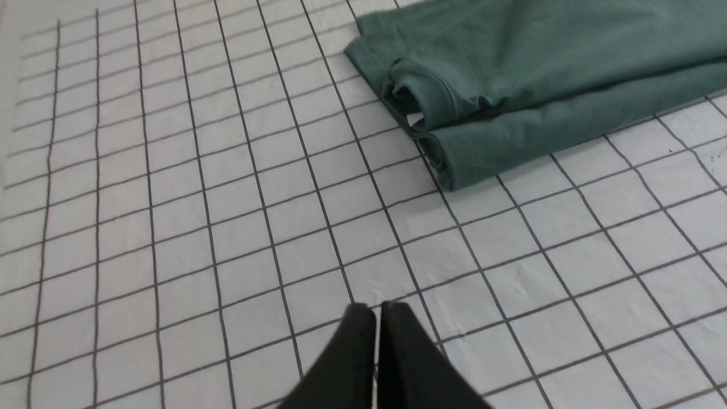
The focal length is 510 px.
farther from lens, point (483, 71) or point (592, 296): Point (483, 71)
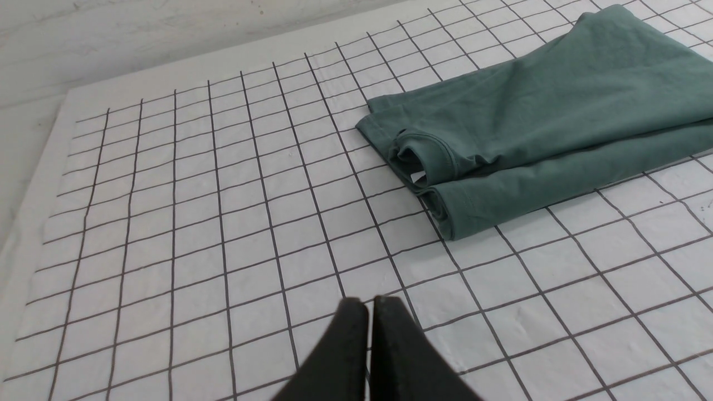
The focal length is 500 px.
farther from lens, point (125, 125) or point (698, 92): Point (125, 125)
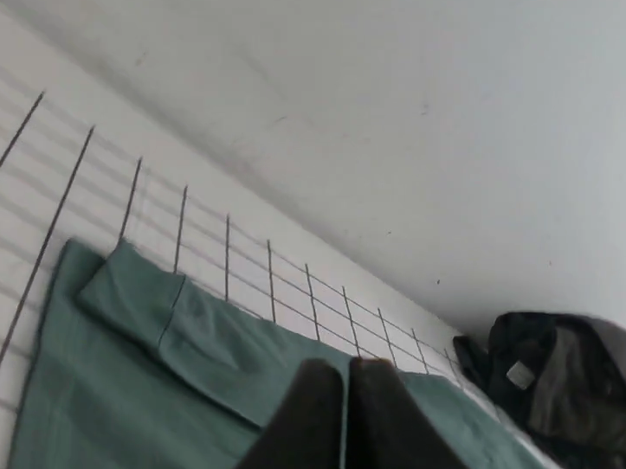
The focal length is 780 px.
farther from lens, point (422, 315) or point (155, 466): Point (422, 315)
